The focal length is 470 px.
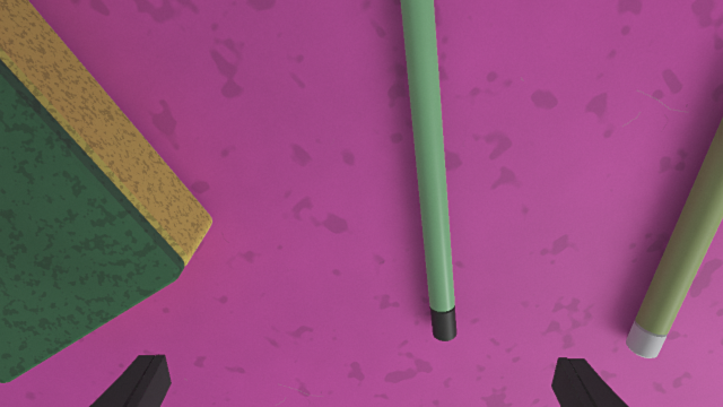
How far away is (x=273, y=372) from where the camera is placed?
0.180 meters

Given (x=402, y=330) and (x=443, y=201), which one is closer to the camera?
(x=443, y=201)

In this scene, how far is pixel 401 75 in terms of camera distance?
138mm

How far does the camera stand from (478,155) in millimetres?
148

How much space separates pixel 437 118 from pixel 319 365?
10.5 centimetres

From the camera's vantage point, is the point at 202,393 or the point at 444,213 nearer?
the point at 444,213

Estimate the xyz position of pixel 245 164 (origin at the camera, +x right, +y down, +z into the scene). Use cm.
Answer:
(-3.6, -1.2, 14.7)

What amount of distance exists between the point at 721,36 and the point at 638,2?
2.8 centimetres

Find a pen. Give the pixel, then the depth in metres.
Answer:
(430, 161), 0.139 metres

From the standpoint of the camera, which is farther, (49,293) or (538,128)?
(538,128)

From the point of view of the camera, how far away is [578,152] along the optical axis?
14.8cm

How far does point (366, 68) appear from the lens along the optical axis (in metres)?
0.137

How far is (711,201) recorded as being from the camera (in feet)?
0.476

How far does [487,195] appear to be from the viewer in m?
0.153

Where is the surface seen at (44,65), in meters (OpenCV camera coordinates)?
(-0.080, -0.035, 0.117)

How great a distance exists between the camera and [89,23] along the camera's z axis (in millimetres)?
130

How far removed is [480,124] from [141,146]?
10.2 cm

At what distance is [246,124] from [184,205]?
31 millimetres
